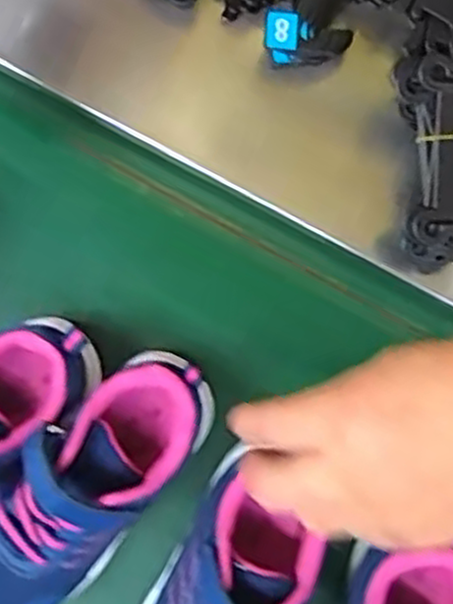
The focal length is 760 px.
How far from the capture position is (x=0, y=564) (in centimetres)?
40.2

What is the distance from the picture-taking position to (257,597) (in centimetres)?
38.4

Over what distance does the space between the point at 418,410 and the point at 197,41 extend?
0.720m

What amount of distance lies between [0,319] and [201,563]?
0.591ft

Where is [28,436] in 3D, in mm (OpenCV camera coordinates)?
(-98, 65, 392)

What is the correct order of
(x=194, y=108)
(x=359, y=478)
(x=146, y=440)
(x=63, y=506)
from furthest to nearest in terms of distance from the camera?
(x=194, y=108), (x=146, y=440), (x=63, y=506), (x=359, y=478)

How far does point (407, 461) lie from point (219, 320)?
20.5 centimetres

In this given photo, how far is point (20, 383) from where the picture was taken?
0.440 metres

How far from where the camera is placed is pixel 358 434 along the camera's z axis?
282 mm

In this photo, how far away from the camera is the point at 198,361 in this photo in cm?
45.8

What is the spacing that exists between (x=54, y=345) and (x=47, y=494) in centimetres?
7.1

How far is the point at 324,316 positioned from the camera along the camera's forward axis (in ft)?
1.494

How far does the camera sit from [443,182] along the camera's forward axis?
0.413 meters

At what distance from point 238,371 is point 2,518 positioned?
0.483ft

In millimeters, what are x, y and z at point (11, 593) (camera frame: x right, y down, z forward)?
(-107, 143, 404)

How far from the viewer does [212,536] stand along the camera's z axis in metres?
0.400

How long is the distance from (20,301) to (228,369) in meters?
0.131

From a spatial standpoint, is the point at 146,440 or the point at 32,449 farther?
the point at 146,440

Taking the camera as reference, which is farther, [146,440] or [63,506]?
[146,440]

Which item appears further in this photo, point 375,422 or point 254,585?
point 254,585

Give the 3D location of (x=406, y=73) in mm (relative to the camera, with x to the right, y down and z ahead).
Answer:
(100, -126, 406)

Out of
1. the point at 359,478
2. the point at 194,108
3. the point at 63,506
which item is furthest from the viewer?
the point at 194,108

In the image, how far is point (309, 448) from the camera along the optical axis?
294mm
